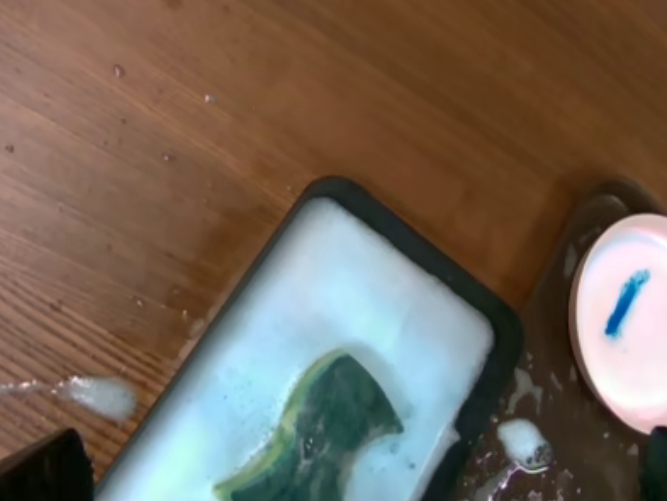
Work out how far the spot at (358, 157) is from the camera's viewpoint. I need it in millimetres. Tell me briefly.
From the lens, the spot at (358, 157) is about 401 mm away.
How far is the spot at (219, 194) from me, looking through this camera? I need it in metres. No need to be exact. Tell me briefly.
The distance from the camera to the spot at (219, 194) is 0.36 m.
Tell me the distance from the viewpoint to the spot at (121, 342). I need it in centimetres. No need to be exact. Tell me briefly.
In this image, the depth of the spot at (121, 342) is roughly 33 cm.
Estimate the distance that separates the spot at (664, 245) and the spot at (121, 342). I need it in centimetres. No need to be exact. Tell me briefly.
The distance separating the spot at (664, 245) and the spot at (121, 342) is roughly 44 cm.
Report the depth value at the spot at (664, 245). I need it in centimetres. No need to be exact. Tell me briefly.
From where the picture was taken, the spot at (664, 245) is about 47 cm away.
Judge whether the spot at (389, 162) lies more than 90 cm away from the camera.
No
